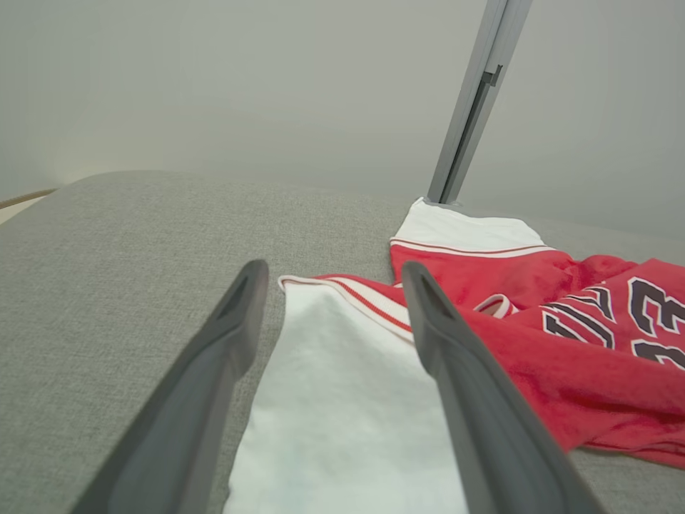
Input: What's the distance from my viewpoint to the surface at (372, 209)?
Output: Looks like 14.8 inches.
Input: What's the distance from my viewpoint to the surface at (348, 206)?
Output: Looks like 14.8 inches.
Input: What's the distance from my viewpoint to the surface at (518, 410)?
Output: Looks like 2.4 inches.
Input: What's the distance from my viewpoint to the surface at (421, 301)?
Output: Looks like 3.4 inches.
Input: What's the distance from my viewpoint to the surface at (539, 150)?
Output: Looks like 25.8 inches.
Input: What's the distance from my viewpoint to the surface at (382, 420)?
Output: Looks like 6.6 inches.
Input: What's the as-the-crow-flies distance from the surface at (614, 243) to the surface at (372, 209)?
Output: About 11.2 inches.
